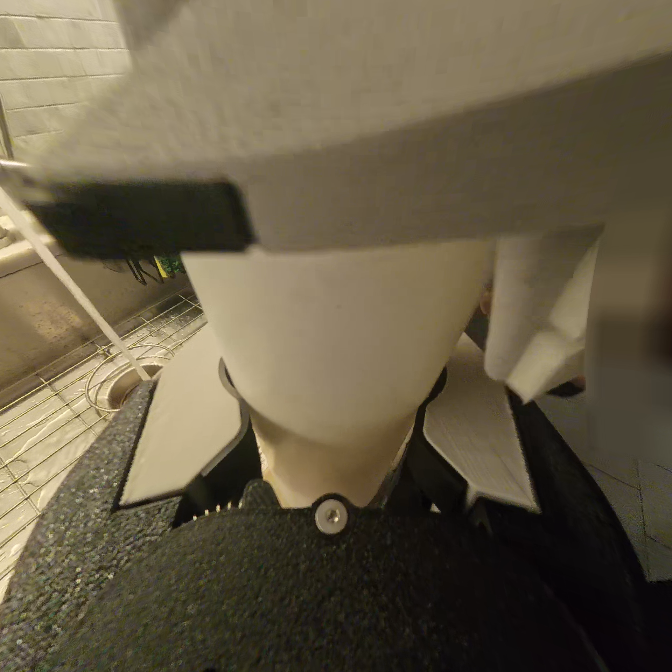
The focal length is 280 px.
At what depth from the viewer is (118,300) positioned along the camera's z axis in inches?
18.50

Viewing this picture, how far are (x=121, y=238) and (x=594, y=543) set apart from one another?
91 millimetres

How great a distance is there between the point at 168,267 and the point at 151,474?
481 millimetres

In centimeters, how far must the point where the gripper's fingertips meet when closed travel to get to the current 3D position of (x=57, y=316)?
47.9

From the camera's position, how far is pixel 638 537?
900mm

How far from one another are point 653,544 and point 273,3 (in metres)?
1.487

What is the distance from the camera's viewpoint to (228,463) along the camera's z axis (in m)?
0.066

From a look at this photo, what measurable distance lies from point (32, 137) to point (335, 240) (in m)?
0.628

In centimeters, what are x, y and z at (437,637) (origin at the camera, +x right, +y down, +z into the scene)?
(1.4, 4.2, 3.9)

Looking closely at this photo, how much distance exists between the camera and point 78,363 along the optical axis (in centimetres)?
43.9

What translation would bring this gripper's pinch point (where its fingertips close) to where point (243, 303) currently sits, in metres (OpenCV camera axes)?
(-0.019, 0.008, -0.096)

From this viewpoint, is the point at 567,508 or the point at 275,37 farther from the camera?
the point at 567,508

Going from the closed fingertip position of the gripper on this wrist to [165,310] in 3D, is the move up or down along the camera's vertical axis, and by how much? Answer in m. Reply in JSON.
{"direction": "up", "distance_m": 0.032}

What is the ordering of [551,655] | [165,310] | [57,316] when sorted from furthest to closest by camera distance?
[165,310], [57,316], [551,655]

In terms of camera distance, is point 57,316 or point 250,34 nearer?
point 250,34

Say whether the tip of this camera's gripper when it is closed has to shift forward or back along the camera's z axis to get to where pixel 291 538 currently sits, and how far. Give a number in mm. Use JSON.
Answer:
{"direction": "back", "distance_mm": 104}

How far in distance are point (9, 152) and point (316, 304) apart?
52.8 cm

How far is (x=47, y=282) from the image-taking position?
1.252 ft

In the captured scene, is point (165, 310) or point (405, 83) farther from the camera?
point (165, 310)

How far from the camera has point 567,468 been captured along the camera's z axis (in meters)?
0.064

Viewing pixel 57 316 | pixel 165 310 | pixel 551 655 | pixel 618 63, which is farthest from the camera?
pixel 165 310

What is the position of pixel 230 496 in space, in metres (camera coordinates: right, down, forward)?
(-0.026, 0.040, 0.070)

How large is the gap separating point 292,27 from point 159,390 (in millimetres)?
89

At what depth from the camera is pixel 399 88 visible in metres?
0.016

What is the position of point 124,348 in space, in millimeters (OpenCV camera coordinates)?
(-215, 13, 286)

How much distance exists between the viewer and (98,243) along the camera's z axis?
3.2cm

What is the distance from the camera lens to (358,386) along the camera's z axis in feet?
0.218
